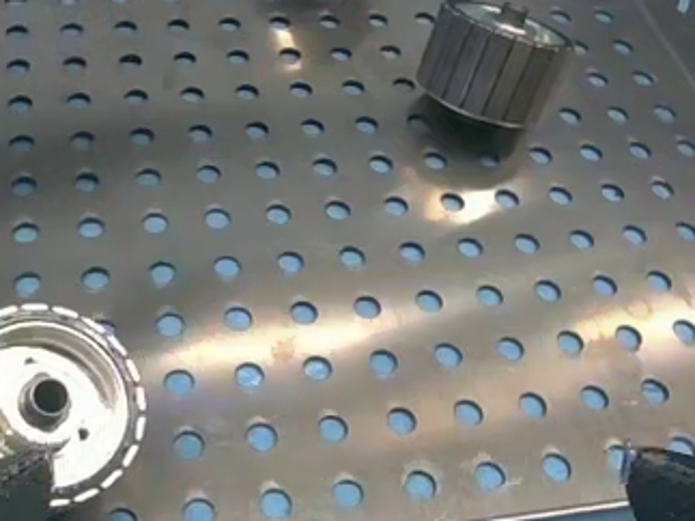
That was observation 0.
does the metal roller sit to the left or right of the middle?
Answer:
right
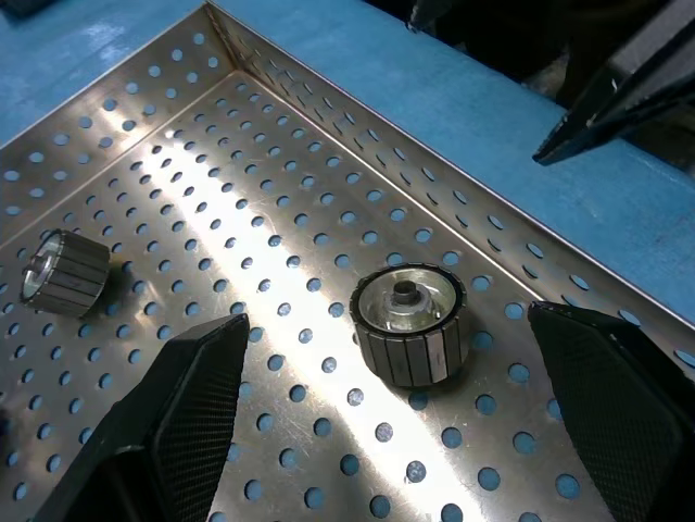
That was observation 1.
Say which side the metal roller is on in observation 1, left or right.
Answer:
left
